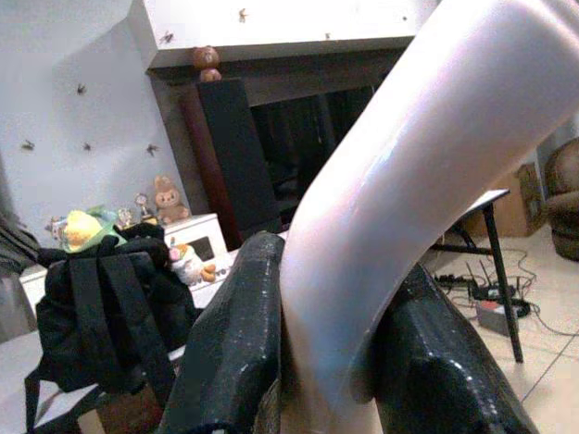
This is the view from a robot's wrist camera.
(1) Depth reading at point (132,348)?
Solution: 24.9 inches.
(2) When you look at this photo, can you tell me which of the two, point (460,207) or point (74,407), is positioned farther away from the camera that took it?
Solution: Point (74,407).
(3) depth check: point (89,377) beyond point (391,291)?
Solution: Yep.
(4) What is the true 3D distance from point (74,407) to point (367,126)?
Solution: 30.1 inches.
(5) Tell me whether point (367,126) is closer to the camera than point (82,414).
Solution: Yep.
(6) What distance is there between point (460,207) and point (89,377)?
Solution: 29.7 inches.
